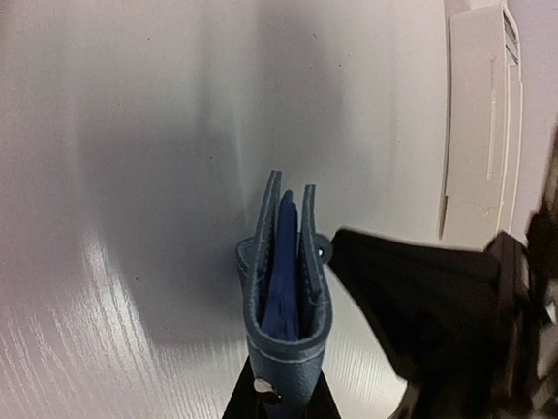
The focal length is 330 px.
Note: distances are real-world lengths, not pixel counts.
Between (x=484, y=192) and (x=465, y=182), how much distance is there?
0.076 feet

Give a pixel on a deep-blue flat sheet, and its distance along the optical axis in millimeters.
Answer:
(285, 259), 73 millimeters

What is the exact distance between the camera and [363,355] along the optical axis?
10.30 inches

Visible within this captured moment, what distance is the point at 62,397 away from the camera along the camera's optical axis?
0.343 feet

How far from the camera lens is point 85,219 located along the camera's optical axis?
0.105 m

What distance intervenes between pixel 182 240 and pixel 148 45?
0.079 m

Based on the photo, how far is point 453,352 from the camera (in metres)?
0.105

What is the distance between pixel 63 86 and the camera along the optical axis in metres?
0.090

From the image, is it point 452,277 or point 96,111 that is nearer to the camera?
point 96,111

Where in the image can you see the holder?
(314,293)

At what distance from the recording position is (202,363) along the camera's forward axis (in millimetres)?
151

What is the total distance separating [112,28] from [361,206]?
0.570 feet

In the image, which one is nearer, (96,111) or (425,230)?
(96,111)

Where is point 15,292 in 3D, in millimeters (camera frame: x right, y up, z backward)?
(-94, -31, -90)

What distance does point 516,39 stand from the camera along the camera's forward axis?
10.85 inches

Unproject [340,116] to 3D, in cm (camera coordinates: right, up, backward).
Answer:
(3.5, 5.3, -18.2)

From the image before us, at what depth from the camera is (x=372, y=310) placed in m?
0.139

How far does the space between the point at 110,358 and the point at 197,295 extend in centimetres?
4.9

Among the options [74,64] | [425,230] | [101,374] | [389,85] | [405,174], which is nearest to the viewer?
[74,64]

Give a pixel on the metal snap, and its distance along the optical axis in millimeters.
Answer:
(264, 387), 55 millimeters
